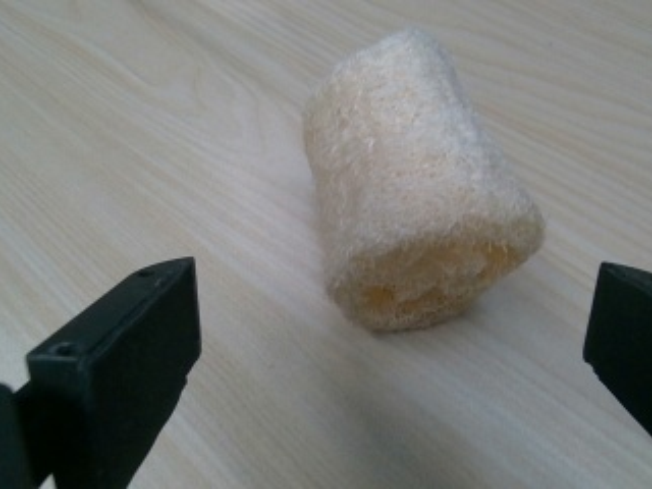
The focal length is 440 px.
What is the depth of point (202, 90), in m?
0.21
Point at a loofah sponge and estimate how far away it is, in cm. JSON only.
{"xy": [430, 216], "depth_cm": 10.8}
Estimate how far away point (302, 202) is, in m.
0.18
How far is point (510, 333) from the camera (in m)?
0.16
